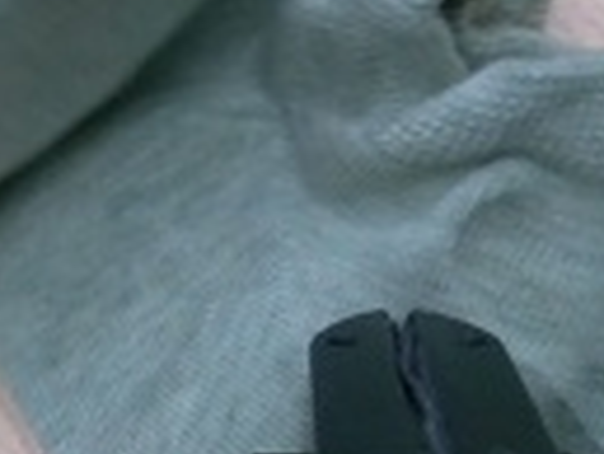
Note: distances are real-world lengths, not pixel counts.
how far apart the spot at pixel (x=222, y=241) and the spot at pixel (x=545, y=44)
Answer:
40mm
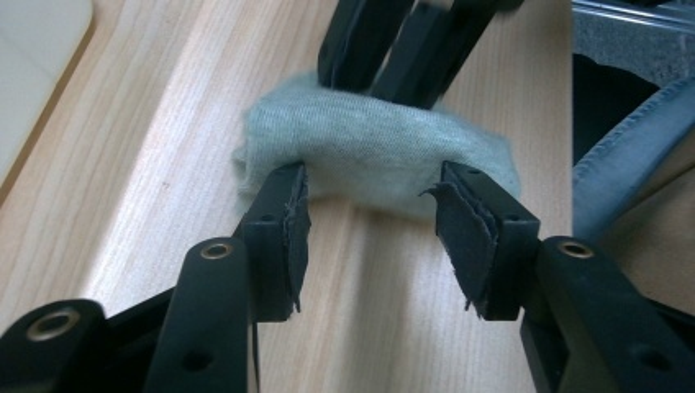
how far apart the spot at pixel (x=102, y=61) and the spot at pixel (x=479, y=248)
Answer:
177mm
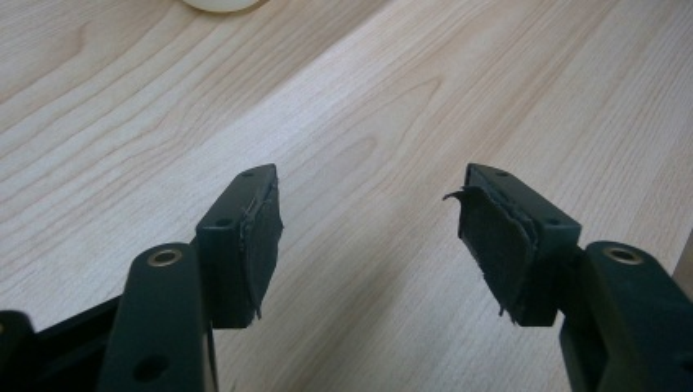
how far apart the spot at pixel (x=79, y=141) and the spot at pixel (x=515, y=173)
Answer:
178mm
